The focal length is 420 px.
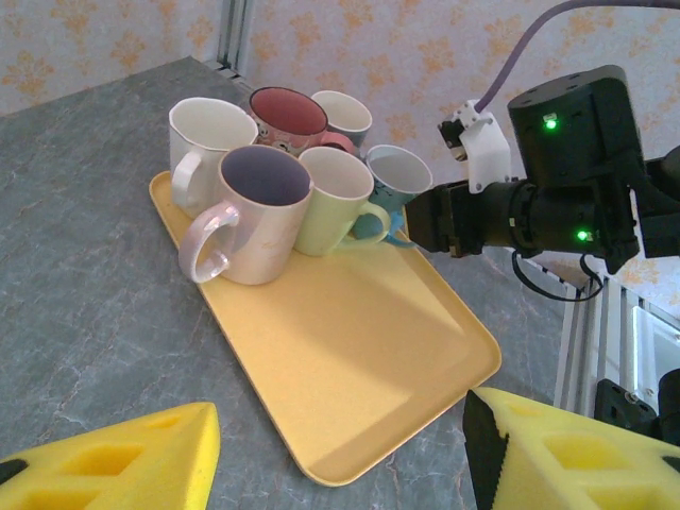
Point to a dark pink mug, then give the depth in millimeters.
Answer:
[288,116], 460 millimeters

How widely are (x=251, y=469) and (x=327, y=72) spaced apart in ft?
1.987

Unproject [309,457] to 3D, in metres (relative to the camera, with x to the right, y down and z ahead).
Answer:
(-0.021, 0.165, 0.340)

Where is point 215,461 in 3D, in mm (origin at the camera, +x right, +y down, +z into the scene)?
(-27, 47, 94)

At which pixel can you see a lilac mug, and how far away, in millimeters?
(260, 207), 344 millimeters

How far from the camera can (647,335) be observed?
1.937 feet

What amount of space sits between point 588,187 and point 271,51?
0.614 meters

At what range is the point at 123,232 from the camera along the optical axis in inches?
16.89

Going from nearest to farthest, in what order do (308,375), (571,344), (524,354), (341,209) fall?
(308,375) → (341,209) → (524,354) → (571,344)

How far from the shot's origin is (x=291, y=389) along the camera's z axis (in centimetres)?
37.4

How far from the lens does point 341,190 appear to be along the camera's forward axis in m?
0.452

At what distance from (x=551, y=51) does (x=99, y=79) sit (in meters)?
0.603

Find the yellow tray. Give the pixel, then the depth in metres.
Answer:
(351, 352), 0.419 metres

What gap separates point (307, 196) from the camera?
0.369 m

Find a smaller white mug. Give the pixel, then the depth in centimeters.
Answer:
[342, 112], 52.0 centimeters

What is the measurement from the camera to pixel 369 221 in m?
0.453

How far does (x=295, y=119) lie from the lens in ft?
1.513

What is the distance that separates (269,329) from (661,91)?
21.20 inches

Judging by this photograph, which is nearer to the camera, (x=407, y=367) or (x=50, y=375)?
(x=50, y=375)

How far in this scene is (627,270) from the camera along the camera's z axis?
63.7cm

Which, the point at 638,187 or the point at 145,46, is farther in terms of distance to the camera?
the point at 145,46
